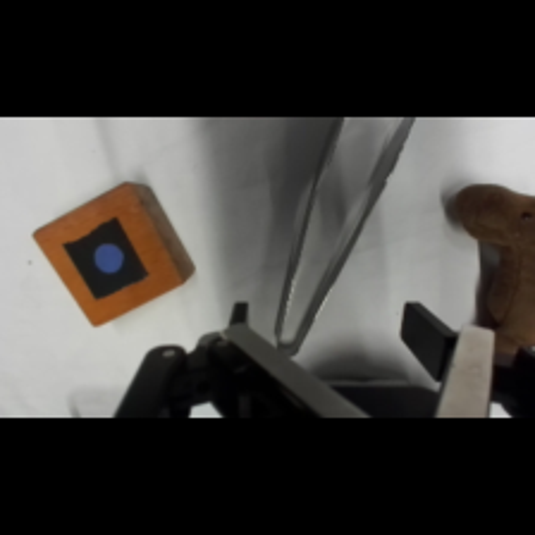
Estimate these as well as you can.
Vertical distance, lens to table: 271 mm
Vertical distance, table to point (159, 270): 38 mm
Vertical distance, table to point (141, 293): 38 mm
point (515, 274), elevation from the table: 40 mm
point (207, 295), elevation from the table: 0 mm
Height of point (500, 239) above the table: 44 mm
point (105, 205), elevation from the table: 39 mm
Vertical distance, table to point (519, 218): 50 mm
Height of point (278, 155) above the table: 0 mm
